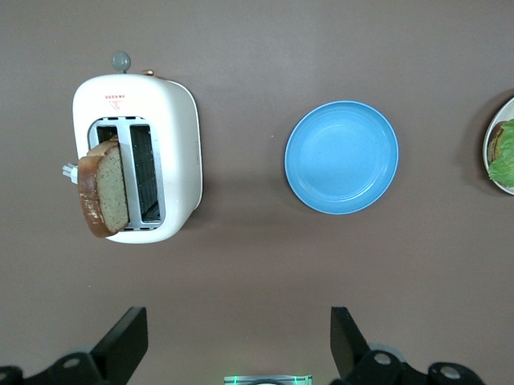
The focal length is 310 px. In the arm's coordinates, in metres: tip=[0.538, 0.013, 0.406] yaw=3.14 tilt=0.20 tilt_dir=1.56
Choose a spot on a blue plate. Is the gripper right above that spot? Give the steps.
Blue plate: at (341, 150)
Spot straight below the gripper: (253, 164)
Gap right in the picture ≈ 0.157 m
Gap up in the picture ≈ 0.023 m
Picture right, in the arm's axes = (cos(yaw), sin(yaw)) = (cos(3.14), sin(3.14)) = (-1.000, 0.002)
Picture up, in the arm's axes = (-sin(yaw), cos(yaw)) = (-0.002, -1.000)
Move = gap right × picture right + gap up × picture up = 0.157 × (-1.000, 0.002) + 0.023 × (-0.002, -1.000) = (-0.157, -0.023) m
Target = tip + move = (0.538, 0.013) + (-0.157, -0.023) = (0.381, -0.010) m
Distance to move = √((-0.157)² + (-0.023)²) = 0.159 m
Lined up (within 0.02 m)? 0.159 ≥ 0.02, so no
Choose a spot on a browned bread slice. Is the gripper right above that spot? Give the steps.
Browned bread slice: at (102, 196)
Spot straight below the gripper: (253, 164)
Gap right in the picture ≈ -0.166 m
Gap up in the picture ≈ 0.011 m (measured in the arm's xy plane; from this camera angle, the point appears below the landing spot)
Picture right, in the arm's axes = (cos(yaw), sin(yaw)) = (cos(3.14), sin(3.14)) = (-1.000, 0.002)
Picture up, in the arm's axes = (-sin(yaw), cos(yaw)) = (-0.002, -1.000)
Move = gap right × picture right + gap up × picture up = -0.166 × (-1.000, 0.002) + 0.011 × (-0.002, -1.000) = (0.166, -0.011) m
Target = tip + move = (0.538, 0.013) + (0.166, -0.011) = (0.704, 0.002) m
Distance to move = √(0.166² + (-0.011)²) = 0.166 m
Lined up (within 0.02 m)? 0.166 ≥ 0.02, so no
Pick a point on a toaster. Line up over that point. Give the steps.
Toaster: at (147, 110)
Spot straight below the gripper: (253, 164)
Gap right in the picture ≈ -0.126 m
Gap up in the picture ≈ 0.102 m
Picture right, in the arm's axes = (cos(yaw), sin(yaw)) = (cos(3.14), sin(3.14)) = (-1.000, 0.002)
Picture up, in the arm's axes = (-sin(yaw), cos(yaw)) = (-0.002, -1.000)
Move = gap right × picture right + gap up × picture up = -0.126 × (-1.000, 0.002) + 0.102 × (-0.002, -1.000) = (0.126, -0.102) m
Target = tip + move = (0.538, 0.013) + (0.126, -0.102) = (0.664, -0.089) m
Distance to move = √(0.126² + (-0.102)²) = 0.162 m
Lined up before the move (within 0.02 m)? 0.162 ≥ 0.02, so no
